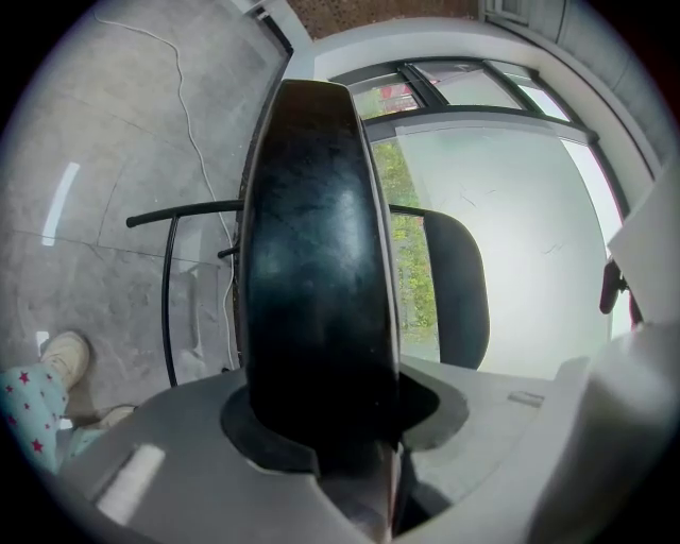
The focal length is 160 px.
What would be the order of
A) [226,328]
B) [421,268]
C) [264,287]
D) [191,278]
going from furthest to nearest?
[421,268] > [226,328] > [191,278] > [264,287]

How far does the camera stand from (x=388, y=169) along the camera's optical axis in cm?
75.2

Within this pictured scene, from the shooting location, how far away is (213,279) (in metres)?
0.478

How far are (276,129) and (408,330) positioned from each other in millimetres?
751

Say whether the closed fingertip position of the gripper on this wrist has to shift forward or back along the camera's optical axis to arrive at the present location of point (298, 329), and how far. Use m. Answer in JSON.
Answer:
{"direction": "back", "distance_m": 0.046}

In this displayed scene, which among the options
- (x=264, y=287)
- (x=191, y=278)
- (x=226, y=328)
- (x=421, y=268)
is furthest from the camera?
(x=421, y=268)

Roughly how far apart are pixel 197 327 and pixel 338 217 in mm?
604

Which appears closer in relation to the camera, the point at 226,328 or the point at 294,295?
the point at 294,295

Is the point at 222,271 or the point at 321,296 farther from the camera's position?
the point at 222,271

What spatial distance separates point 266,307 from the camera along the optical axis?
0.064 meters

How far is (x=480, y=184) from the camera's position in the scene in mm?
563

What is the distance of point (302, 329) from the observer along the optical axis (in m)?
0.064

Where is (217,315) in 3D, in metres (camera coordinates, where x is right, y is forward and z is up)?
(-0.435, 0.474, -0.148)

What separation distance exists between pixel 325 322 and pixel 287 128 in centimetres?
11.3

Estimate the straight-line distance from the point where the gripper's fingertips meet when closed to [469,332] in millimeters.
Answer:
281

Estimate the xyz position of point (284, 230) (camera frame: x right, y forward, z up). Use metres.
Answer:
(-0.025, 0.068, 0.019)

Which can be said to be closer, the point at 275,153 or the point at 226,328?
the point at 275,153

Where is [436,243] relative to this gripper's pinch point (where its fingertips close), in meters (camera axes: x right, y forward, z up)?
(0.187, 0.189, 0.113)

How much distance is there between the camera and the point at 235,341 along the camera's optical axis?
1.680 ft

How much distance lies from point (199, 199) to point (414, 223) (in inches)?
34.91

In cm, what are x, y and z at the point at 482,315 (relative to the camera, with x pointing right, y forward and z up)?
(28.2, 25.3, -8.4)

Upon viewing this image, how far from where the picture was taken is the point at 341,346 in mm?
65

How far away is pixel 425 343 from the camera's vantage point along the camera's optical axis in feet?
2.026

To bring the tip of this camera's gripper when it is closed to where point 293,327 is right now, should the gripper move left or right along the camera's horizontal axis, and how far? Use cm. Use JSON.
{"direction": "left", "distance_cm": 2.8}

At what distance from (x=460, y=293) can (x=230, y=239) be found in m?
0.741

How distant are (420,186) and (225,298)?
0.970m

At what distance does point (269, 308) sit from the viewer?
0.064 meters
